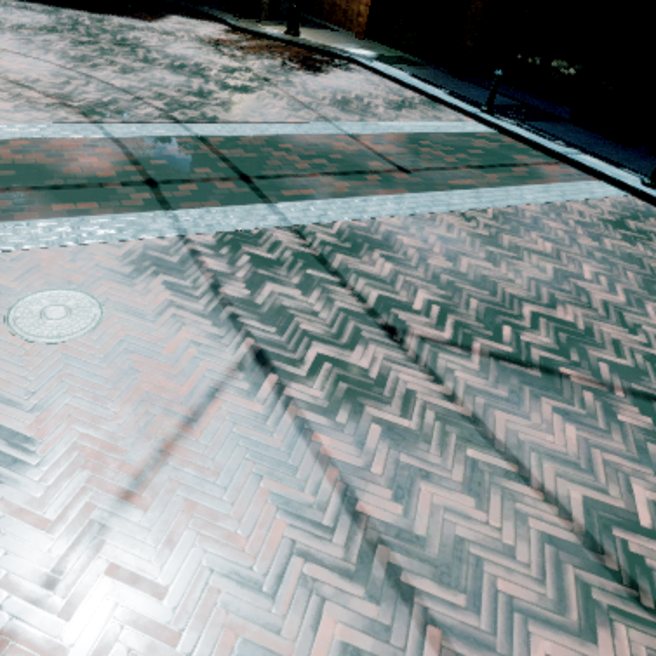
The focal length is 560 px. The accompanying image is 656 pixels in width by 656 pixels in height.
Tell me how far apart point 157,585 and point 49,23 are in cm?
1583

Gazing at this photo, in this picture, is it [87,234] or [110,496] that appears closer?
[110,496]

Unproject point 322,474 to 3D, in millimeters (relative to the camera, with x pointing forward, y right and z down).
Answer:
(3723, -54, 942)

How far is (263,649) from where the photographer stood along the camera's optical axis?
2.80 m

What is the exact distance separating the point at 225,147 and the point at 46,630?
7.06 meters

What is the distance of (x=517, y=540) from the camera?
12.0 feet

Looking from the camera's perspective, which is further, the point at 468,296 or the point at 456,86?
the point at 456,86

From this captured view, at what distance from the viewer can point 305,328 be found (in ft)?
16.3

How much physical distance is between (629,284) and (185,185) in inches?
215

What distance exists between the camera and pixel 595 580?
11.6ft

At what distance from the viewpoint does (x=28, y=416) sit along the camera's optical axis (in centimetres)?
356

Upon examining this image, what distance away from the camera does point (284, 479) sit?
3.62 m

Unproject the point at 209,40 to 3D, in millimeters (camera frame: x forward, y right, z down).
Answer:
(15012, -3385, -8167)

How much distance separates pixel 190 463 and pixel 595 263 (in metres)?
5.75

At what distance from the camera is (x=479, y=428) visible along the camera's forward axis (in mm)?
4379

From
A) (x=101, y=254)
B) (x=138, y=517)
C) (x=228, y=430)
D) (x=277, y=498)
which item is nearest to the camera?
(x=138, y=517)

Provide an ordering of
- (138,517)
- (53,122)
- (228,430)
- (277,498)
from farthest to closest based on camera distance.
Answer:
(53,122) → (228,430) → (277,498) → (138,517)

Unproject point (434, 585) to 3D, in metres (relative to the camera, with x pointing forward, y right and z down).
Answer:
(3.28, 0.57, 1.42)

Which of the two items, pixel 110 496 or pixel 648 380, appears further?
pixel 648 380

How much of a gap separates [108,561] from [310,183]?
5811 millimetres

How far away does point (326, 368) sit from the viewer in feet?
15.0

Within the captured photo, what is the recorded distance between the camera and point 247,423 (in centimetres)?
393

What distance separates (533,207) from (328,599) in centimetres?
688
